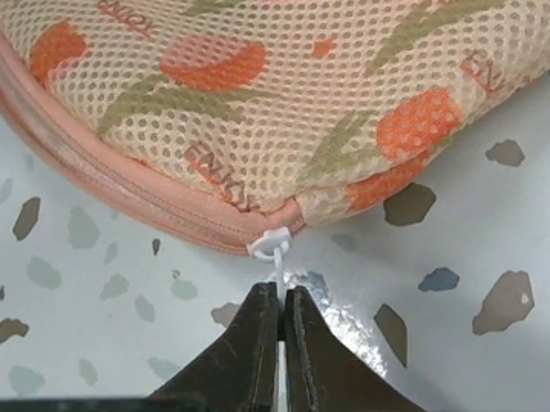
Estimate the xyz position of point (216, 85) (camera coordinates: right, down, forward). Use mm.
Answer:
(-15, -31, 155)

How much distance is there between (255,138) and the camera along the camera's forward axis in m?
0.144

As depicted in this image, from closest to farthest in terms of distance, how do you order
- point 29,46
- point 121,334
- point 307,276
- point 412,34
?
point 412,34
point 29,46
point 307,276
point 121,334

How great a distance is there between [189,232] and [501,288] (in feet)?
0.279

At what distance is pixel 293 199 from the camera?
0.448 feet

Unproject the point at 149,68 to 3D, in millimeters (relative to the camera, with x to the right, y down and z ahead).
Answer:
(-33, -36, 158)

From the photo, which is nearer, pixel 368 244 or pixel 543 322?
pixel 543 322

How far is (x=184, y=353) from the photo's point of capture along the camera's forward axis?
0.207m

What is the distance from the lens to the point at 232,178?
140mm

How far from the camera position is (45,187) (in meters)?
0.256

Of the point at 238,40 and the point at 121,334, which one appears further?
the point at 121,334

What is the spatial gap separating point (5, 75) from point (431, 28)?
0.387 feet

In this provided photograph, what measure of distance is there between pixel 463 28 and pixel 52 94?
0.351ft

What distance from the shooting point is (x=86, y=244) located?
0.239 metres

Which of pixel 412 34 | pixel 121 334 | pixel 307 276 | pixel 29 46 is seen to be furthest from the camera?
pixel 121 334

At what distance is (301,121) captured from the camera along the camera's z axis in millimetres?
145

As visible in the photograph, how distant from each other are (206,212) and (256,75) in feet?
0.131

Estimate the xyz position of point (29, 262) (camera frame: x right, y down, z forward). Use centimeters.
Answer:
(-10.2, 2.4, 25.3)

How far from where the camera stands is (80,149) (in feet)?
0.514

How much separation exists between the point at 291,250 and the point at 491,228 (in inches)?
2.44

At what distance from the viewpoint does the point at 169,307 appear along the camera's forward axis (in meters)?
0.214

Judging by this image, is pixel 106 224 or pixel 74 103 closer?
pixel 74 103
